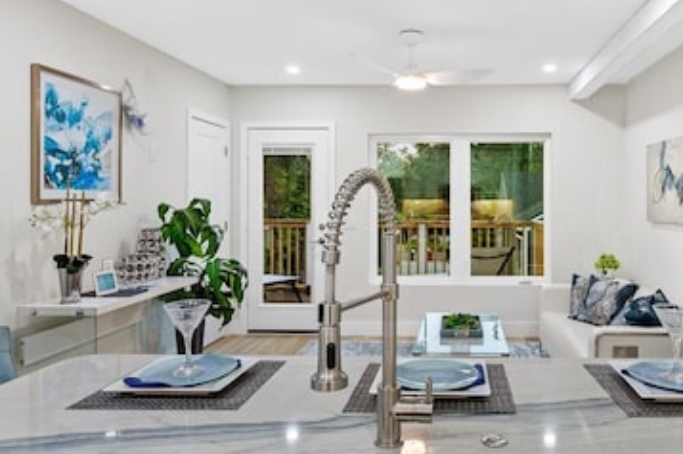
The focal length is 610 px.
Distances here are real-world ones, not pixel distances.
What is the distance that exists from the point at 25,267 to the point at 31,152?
62cm

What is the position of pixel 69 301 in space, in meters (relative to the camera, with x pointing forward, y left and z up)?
(3.59, 1.44, -0.40)

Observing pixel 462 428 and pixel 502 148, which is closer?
pixel 462 428

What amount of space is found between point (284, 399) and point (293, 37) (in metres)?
3.55

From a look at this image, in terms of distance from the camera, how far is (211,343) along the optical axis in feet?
19.0

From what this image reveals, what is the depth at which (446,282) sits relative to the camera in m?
5.94

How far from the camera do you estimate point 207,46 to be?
15.6ft

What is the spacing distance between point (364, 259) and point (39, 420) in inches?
195

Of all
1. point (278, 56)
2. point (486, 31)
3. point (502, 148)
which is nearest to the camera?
point (486, 31)

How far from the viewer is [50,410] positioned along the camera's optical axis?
4.07ft

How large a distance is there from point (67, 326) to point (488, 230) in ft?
12.5

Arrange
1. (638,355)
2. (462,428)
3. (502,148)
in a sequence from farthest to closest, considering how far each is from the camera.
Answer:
(502,148)
(638,355)
(462,428)

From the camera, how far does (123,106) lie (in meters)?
4.49

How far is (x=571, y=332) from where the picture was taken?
4.00m

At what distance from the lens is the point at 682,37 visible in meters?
3.56

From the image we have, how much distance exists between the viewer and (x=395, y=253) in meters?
1.09

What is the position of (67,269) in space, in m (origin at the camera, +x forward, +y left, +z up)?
(3.62, 1.45, -0.23)

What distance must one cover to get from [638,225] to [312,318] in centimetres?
316

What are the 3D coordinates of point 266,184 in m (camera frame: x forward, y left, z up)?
(6.27, 0.70, 0.42)

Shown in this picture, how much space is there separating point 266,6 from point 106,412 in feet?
9.89

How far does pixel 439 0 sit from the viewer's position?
11.3ft

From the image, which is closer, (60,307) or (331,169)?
(60,307)

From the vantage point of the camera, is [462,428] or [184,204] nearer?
[462,428]
